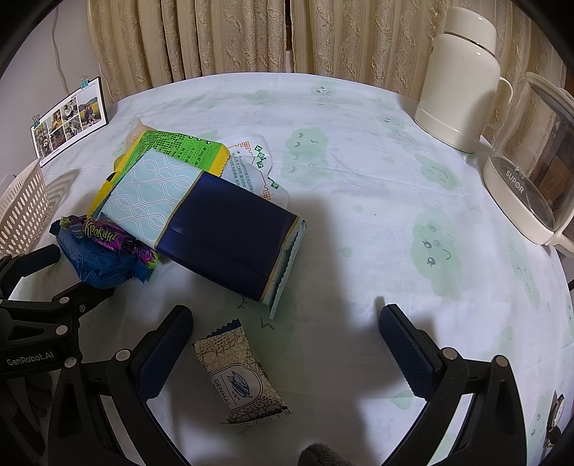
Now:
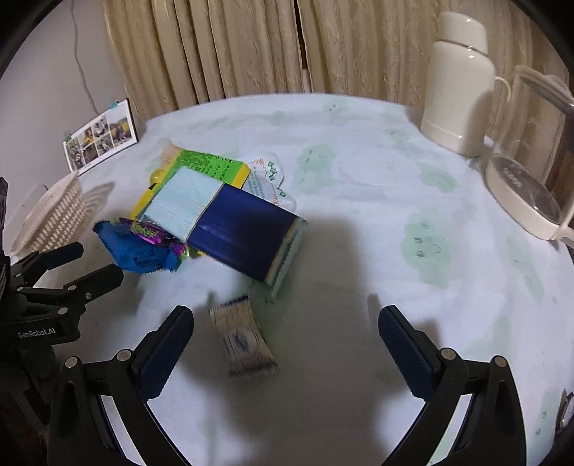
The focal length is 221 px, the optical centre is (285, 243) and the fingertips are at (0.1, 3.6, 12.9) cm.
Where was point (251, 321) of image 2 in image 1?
[248, 356]
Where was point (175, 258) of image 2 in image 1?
[145, 267]
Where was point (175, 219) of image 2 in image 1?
[141, 219]
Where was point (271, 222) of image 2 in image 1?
[266, 224]
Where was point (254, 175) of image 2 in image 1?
[240, 161]
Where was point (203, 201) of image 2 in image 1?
[177, 195]
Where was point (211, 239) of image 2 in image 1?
[188, 246]
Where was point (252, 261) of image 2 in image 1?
[242, 273]
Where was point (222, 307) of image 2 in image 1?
[209, 337]
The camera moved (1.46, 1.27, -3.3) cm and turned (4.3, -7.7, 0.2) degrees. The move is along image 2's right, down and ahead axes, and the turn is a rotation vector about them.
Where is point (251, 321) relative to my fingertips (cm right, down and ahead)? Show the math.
In image 1: (248, 356)
Lens distortion: too large to triangulate
Depth by eye ≈ 11.8 cm
Right of the camera ≈ -1.9 cm
Down from the camera ≈ 4.4 cm
Offset = (right, down, depth) - fingertips = (-1.9, 4.4, 11.8) - (0.1, 3.6, 12.9) = (-2.0, 0.8, -1.1) cm
Between the fingers? maybe
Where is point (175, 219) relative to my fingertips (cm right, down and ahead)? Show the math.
In image 1: (141, 219)
Lens distortion: significant, but it mostly cancels in the depth
Without the rotation = (141, 219) rotated by (-4.3, 7.7, -0.2) degrees = (181, 237)
Parallax in y = 237 - 219 = 18 px
Pixels from centre = 237 - 243 = -6 px
Depth = (focal length · move down - pixels from centre · move ahead) / parallax = (221 · 1.27 - (-6) · (-3.3)) / 18 = (280.67 - 19.8) / 18 = 260.87 / 18 = 14.5 cm
Right of the camera ≈ -7.9 cm
Down from the camera ≈ -1.7 cm
Offset = (right, down, depth) - fingertips = (-7.9, -1.7, 14.5) - (0.1, 3.6, 12.9) = (-8.0, -5.3, 1.6) cm
Between the fingers? no
